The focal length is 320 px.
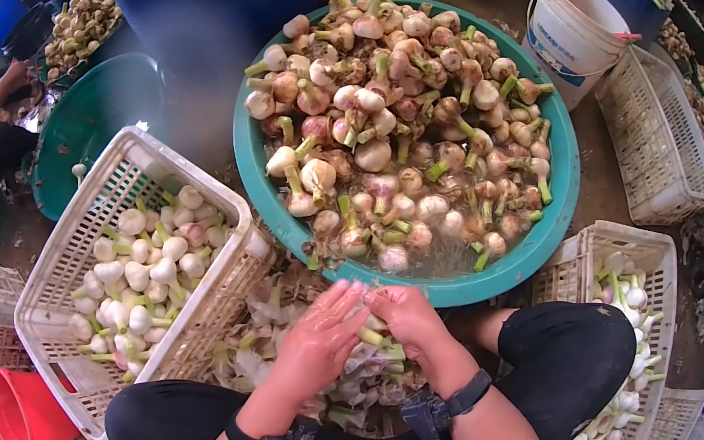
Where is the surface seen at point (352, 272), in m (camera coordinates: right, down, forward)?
(0.002, 0.081, 0.481)

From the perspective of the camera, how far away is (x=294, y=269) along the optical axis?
660mm

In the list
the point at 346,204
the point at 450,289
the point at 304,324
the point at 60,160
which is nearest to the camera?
the point at 304,324

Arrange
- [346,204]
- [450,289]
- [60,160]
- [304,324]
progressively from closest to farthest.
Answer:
1. [304,324]
2. [450,289]
3. [346,204]
4. [60,160]

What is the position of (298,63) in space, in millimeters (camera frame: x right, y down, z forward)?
(-97, -308, 560)

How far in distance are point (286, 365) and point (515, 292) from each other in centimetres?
59.4

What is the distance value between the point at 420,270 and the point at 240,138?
408 millimetres

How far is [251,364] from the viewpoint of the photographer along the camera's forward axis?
556mm

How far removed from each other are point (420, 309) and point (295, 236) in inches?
9.59

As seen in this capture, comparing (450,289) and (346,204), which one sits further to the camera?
(346,204)

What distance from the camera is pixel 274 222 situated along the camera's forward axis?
51.1 cm

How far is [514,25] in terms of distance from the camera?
98.7 centimetres

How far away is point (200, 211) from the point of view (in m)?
0.655

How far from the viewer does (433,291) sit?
0.482 meters

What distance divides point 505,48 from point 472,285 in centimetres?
59.7

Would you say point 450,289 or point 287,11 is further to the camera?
point 287,11

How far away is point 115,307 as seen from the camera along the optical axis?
18.77 inches

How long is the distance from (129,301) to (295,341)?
17.66 inches

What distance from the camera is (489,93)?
56.5 centimetres

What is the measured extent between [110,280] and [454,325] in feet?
2.357

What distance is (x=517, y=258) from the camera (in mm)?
509

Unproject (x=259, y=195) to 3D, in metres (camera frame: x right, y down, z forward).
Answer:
(-0.158, -0.042, 0.521)
